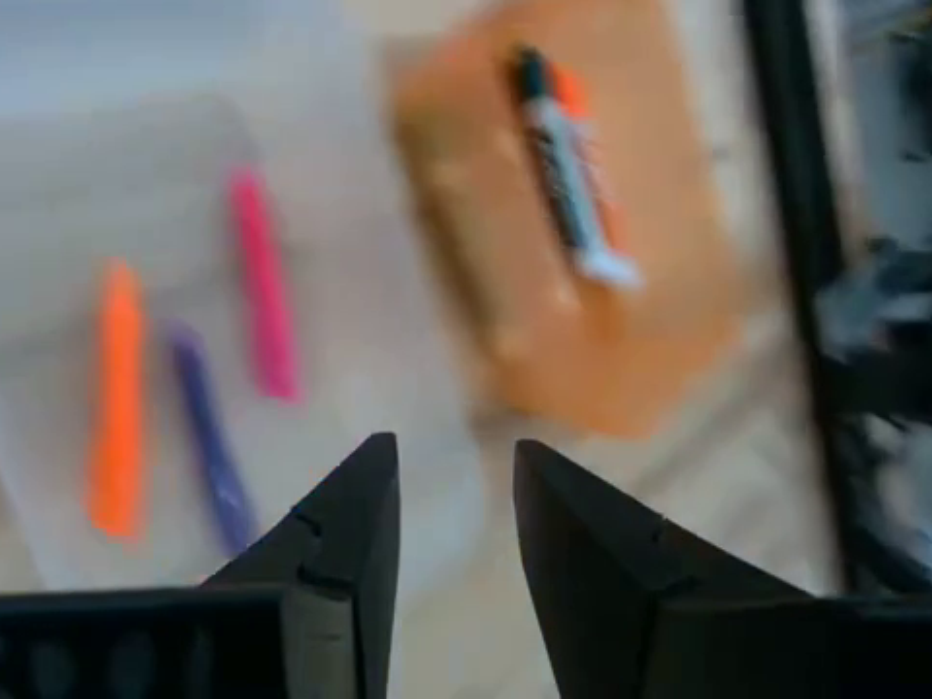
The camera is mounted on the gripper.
Suppose the pink marker at (266,284) gets bumped leftward in the photo. Does that move it toward the centre?
no
Trimming the image upward from its lower edge, which of the pink marker at (266,284) or the orange marker at (115,498) is the last to be trimmed off?
the pink marker
A horizontal scan of the image sees the orange marker at (115,498) before the pink marker at (266,284). At which edge, right or left, does the scan finish?
right
